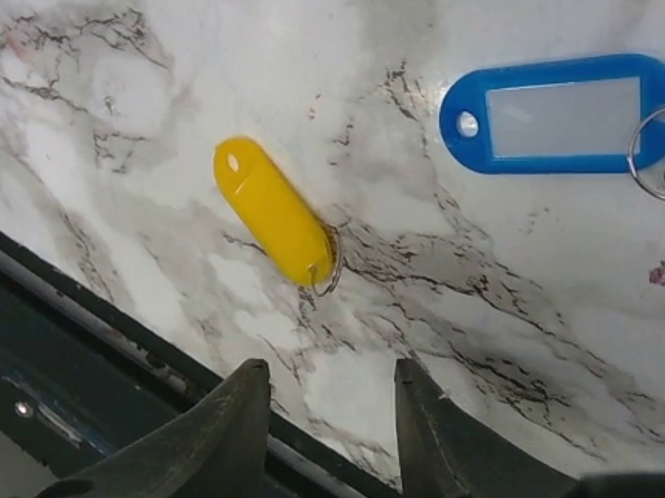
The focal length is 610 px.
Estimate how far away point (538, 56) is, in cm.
12.0
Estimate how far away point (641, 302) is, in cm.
12.9
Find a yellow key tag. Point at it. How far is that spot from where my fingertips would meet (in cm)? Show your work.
Where the fingertips would meet: pixel (330, 373), depth ≈ 14.9 cm
Yellow key tag: pixel (276, 214), depth ≈ 17.2 cm
Ahead = object depth - fingertip depth = 17.2 - 14.9 = 2.3 cm
Right of the fingertips ≈ -1.6 cm
Down from the fingertips ≈ -4.2 cm
Straight-line distance = sqrt(ahead^2 + right^2 + down^2) = sqrt(2.3^2 + (-1.6)^2 + (-4.2)^2) = 5.0 cm
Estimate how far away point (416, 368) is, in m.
0.13
